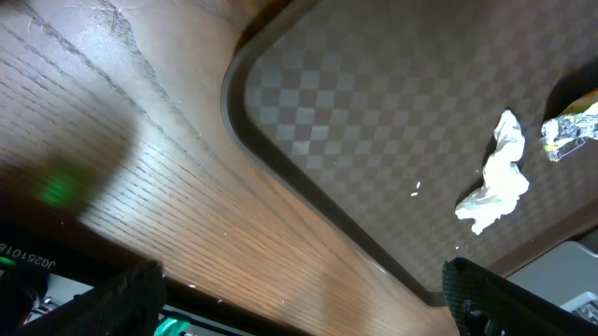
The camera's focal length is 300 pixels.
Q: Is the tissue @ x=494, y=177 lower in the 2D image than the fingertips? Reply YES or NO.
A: NO
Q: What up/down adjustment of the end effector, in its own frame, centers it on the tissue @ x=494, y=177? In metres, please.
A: down 0.055 meters
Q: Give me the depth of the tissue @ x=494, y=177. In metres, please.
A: about 0.273 meters
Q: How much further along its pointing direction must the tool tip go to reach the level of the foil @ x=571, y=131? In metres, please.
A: about 0.188 meters
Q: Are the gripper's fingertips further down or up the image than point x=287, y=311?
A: up
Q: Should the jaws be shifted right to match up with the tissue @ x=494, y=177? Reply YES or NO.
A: YES
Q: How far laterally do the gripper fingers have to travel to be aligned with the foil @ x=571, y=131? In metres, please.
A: right 0.244 meters
